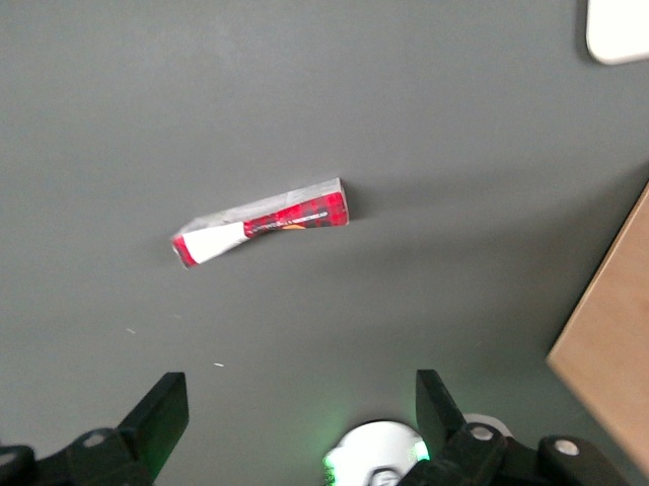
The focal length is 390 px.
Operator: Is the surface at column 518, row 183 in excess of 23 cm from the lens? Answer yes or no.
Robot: Yes
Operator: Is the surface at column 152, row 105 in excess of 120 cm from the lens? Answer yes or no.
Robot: No
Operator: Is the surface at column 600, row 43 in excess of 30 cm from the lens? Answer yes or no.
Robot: Yes
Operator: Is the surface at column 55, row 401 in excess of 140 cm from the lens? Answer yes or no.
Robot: No
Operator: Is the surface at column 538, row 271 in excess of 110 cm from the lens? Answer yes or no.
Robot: No
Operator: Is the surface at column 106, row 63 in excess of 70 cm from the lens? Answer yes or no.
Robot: No
